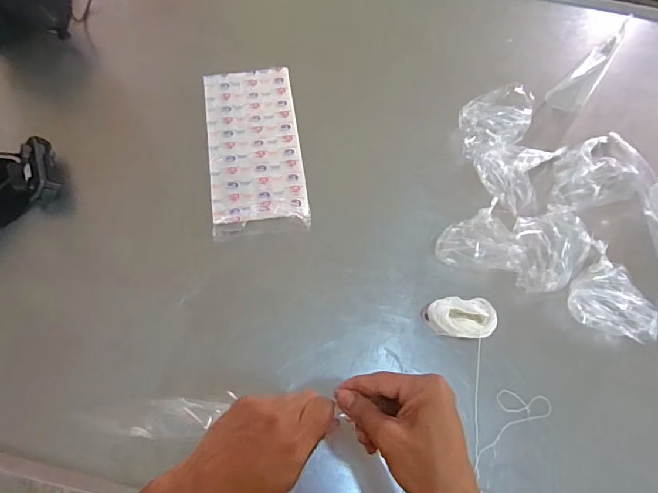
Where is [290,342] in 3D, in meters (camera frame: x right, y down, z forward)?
(-0.056, 0.140, 0.642)

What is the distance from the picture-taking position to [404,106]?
0.835 metres

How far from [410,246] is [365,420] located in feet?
1.335

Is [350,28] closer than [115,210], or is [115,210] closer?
[115,210]

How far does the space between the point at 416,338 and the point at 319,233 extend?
222 millimetres

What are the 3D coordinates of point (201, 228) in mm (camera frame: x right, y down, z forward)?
(-200, -28, 693)

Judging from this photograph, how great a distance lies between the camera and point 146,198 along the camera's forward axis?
2.340 ft

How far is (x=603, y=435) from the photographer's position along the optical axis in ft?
1.983

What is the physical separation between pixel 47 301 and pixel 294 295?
36.4cm

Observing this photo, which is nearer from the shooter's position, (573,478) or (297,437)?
(297,437)

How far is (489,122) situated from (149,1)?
71.7 centimetres

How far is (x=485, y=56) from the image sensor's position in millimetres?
875

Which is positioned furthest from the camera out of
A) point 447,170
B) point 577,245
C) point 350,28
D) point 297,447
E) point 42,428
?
point 350,28

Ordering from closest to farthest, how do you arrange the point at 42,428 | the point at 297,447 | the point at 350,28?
the point at 297,447 < the point at 42,428 < the point at 350,28

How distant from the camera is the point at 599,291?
63.9 cm

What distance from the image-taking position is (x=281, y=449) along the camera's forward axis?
0.340 m

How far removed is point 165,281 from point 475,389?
1.559 feet

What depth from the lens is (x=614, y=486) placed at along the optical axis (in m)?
0.580

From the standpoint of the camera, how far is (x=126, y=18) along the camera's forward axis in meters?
0.890

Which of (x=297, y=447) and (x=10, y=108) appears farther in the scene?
(x=10, y=108)

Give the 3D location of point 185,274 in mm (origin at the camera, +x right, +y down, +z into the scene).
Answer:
(-218, 42, 669)

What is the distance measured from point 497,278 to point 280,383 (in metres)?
0.372

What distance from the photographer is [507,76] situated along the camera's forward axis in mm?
846
